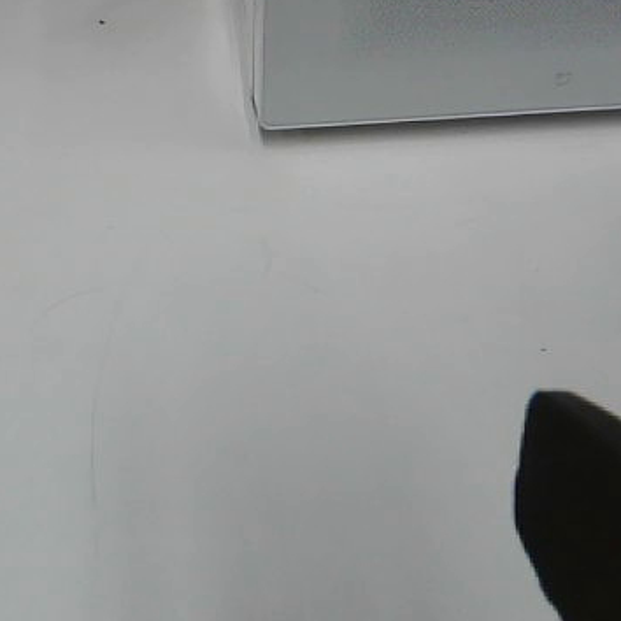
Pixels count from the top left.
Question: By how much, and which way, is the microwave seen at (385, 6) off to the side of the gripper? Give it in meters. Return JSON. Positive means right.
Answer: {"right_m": 0.113}

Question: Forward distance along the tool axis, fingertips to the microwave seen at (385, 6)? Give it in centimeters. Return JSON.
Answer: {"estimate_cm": 38.2}

